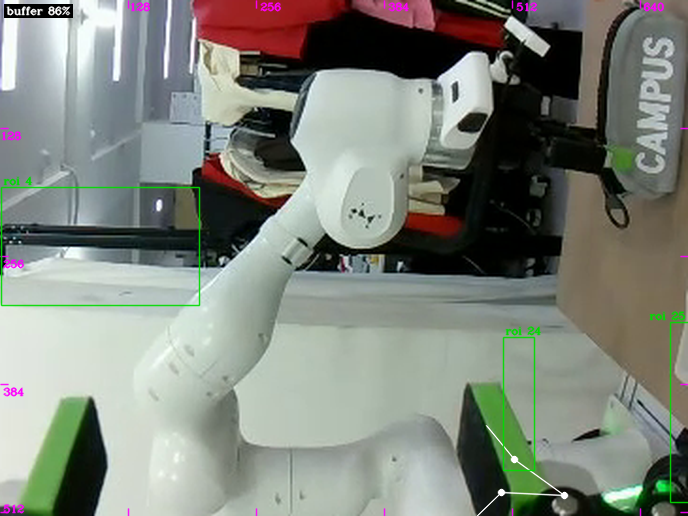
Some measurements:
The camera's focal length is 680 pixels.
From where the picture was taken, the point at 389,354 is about 6 feet away.
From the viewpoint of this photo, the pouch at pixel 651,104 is 2 feet away.
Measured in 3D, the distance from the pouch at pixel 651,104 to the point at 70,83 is 12 feet.
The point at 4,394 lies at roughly 6 feet from the camera.
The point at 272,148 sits 6 feet from the camera.
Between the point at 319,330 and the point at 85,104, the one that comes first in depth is the point at 319,330.
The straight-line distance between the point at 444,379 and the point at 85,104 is 10 feet.
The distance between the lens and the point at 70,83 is 12 feet.
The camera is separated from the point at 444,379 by 7 feet.
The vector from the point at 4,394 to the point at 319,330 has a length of 3 feet.
